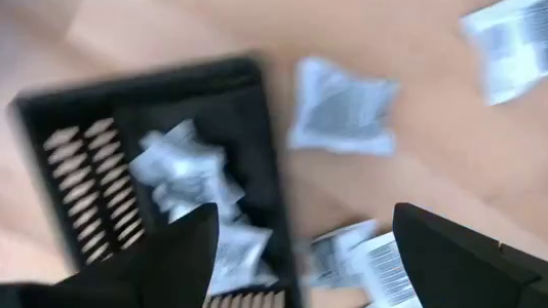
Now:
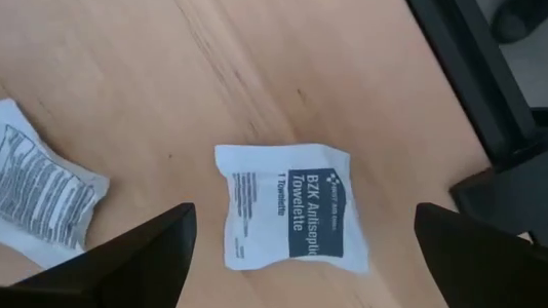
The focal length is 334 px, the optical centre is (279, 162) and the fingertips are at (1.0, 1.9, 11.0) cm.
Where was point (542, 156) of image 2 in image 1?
out of view
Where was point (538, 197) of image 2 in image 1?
out of view
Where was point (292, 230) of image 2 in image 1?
[539, 51]
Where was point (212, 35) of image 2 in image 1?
out of view
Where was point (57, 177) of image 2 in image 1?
[357, 89]
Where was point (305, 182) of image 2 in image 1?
[542, 10]
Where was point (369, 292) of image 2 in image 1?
out of view
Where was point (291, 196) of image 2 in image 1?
[531, 26]
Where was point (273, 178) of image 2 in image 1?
[512, 20]
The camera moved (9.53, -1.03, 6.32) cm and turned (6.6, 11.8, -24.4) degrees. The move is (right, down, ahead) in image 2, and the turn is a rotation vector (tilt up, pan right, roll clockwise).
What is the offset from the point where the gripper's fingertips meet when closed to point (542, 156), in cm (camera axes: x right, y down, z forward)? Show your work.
In image 1: out of view, so can't triangulate
Depth by eye ≈ 12.1 cm
Right of the camera ≈ 9.7 cm
Down from the camera ≈ -0.2 cm
Offset = (right, down, depth) - fingertips = (9.7, -0.2, 12.1) - (1.0, 1.9, 11.0) = (8.7, -2.1, 1.1) cm
Between the fingers? no
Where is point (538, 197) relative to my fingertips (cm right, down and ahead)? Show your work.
In image 1: out of view, so can't triangulate
Depth by eye ≈ 12.2 cm
Right of the camera = (x - centre x) · depth / focal length = (538 - 279) · 12.2 / 334 = 9.5 cm
Down from the camera = (y - centre y) · depth / focal length = (197 - 162) · 12.2 / 334 = 1.3 cm
Offset = (right, down, depth) - fingertips = (9.5, 1.3, 12.2) - (1.0, 1.9, 11.0) = (8.5, -0.6, 1.2) cm
Between the fingers? no
